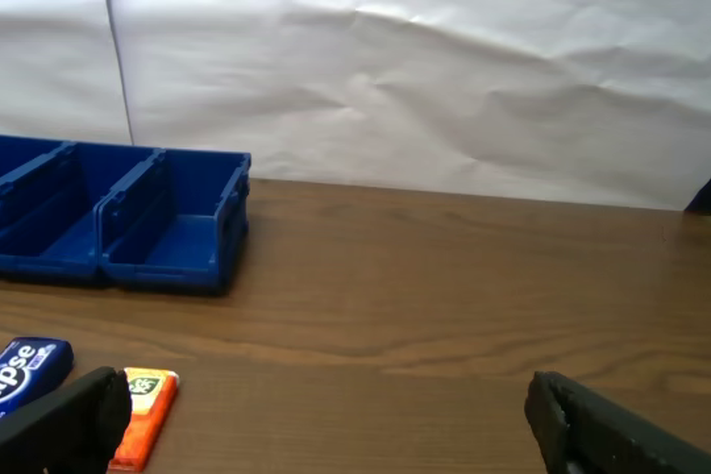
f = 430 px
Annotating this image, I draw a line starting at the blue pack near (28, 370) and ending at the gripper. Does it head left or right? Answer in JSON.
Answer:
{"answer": "right"}
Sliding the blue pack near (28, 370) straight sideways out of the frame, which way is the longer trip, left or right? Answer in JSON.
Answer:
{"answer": "right"}
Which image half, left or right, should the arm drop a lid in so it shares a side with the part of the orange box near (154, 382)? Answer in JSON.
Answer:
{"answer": "left"}
